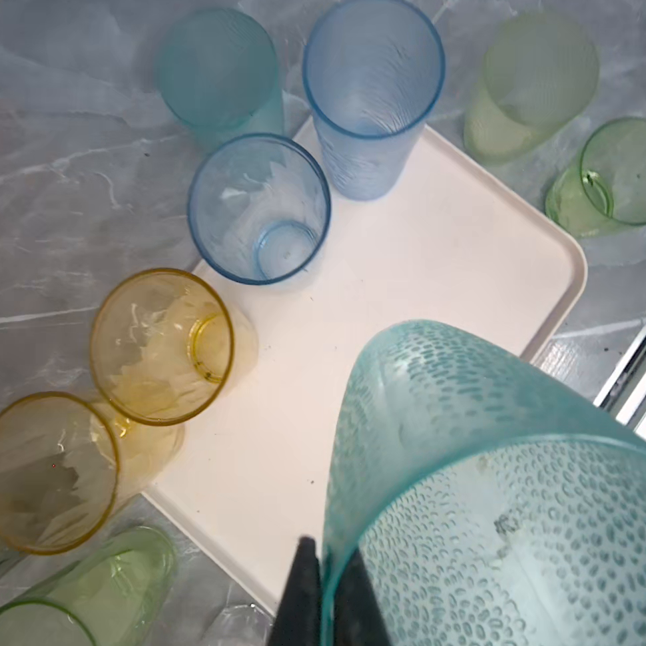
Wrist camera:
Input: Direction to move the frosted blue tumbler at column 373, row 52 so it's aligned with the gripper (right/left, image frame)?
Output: left
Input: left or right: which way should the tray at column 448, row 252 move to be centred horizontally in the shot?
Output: left
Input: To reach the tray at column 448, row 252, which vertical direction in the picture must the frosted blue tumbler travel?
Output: down
